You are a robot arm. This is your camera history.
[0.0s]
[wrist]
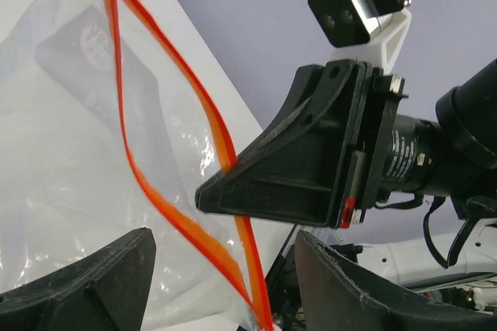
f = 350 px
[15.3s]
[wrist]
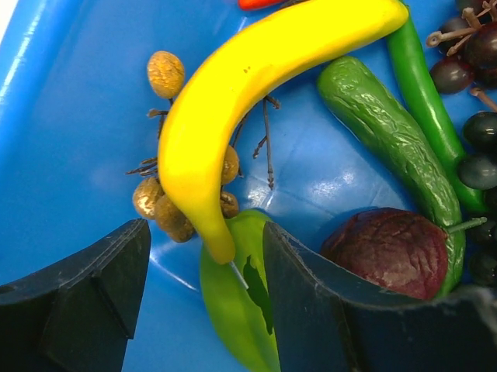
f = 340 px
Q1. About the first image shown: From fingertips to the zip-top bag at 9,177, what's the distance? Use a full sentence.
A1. The gap between the jaw tips and the zip-top bag at 9,177 is about 30.5 centimetres.

